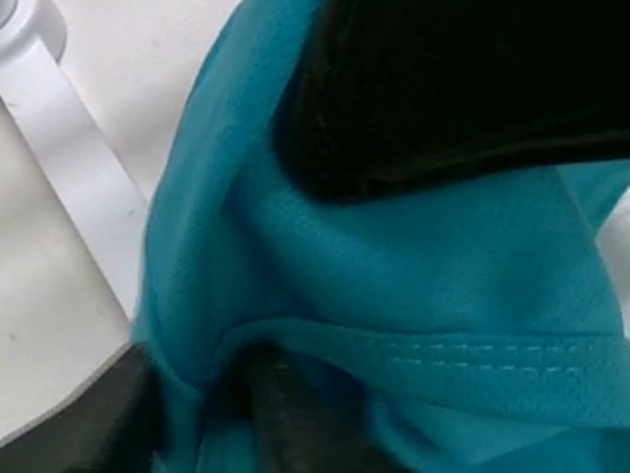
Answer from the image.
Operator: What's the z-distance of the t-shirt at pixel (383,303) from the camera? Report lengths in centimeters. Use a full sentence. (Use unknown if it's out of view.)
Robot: From the viewpoint of this photo, the t-shirt at pixel (383,303) is 11.7 centimeters away.
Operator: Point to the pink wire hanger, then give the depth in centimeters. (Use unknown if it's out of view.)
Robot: unknown
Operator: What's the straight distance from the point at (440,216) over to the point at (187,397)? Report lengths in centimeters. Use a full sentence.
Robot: The actual distance between the point at (440,216) and the point at (187,397) is close to 5.1 centimeters.
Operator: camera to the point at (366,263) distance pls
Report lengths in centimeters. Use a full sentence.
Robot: Looking through the camera, the point at (366,263) is about 11.5 centimeters away.
